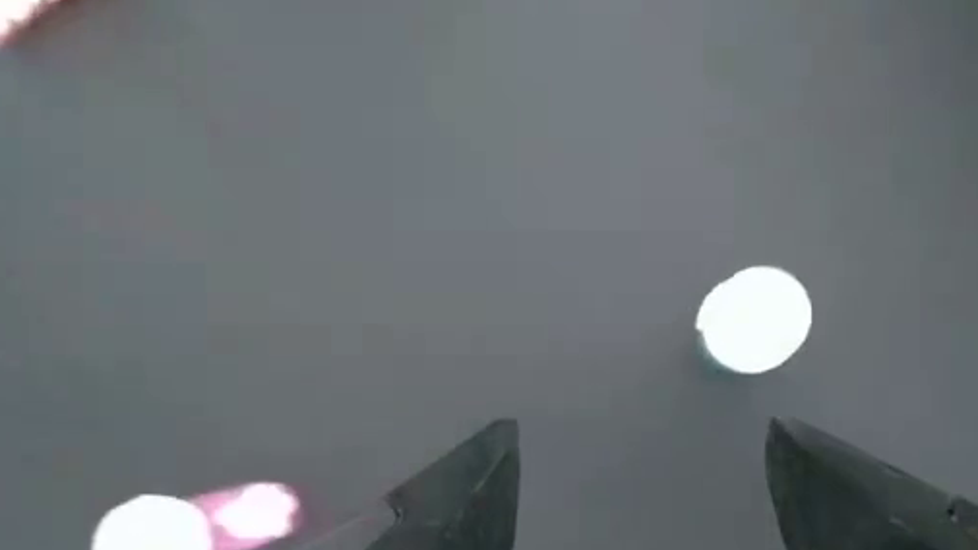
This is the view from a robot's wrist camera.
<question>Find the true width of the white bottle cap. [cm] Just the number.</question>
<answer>3.1</answer>
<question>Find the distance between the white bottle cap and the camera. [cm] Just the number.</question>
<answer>17.4</answer>
